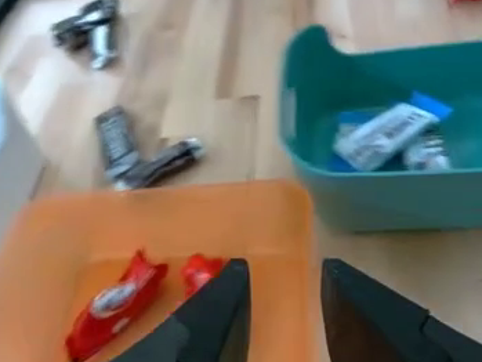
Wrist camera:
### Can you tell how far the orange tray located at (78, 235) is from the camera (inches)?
That's 12.1 inches.

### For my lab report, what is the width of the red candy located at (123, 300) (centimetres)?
About 2.7 centimetres.

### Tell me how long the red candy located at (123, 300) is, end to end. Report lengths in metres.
About 0.073 metres.

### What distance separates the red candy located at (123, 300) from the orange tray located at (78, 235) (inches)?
Just about 2.5 inches.

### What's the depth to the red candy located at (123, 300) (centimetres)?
Its depth is about 27.4 centimetres.

